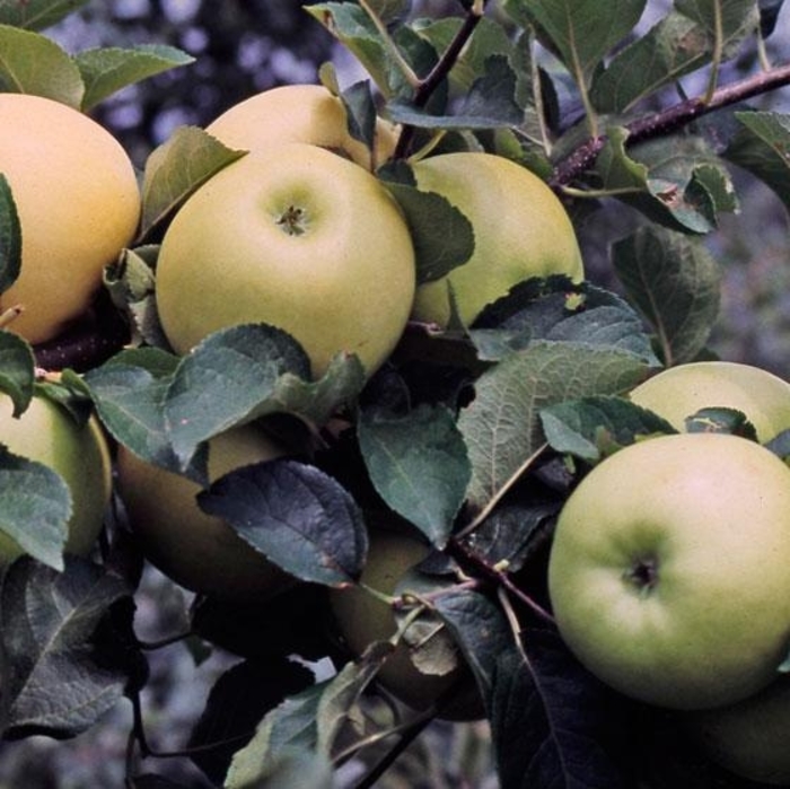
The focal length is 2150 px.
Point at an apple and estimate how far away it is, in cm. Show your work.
Location: (291, 256)
Edge pixels: (163, 247), (413, 265)
Size in the image = √((413 - 163)² + (265 - 247)²) = 251 px
True size ≈ 7.7 cm
Distance from the camera = focal length · true size / size in the image = 2150 · 7.7 / 251 = 66.0 cm
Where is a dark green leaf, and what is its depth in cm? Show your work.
Location: (524, 402)
Edge pixels: (470, 456), (605, 348)
Size in the image = √((605 - 470)² + (456 - 348)²) = 173 px
True size ≈ 5.3 cm
Distance from the camera = focal length · true size / size in the image = 2150 · 5.3 / 173 = 65.9 cm
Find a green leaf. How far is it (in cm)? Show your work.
Location: (251, 385)
Edge pixels: (167, 399), (361, 367)
Size in the image = √((361 - 167)² + (399 - 367)²) = 197 px
True size ≈ 5.7 cm
Distance from the camera = focal length · true size / size in the image = 2150 · 5.7 / 197 = 62.2 cm
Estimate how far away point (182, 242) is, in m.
0.662
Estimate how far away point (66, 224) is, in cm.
68.3
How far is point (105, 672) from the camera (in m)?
0.666
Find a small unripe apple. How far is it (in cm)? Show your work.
Location: (194, 528)
Edge pixels: (124, 447), (242, 598)
Size in the image = √((242 - 124)² + (598 - 447)²) = 192 px
True size ≈ 6.1 cm
Distance from the camera = focal length · true size / size in the image = 2150 · 6.1 / 192 = 68.3 cm
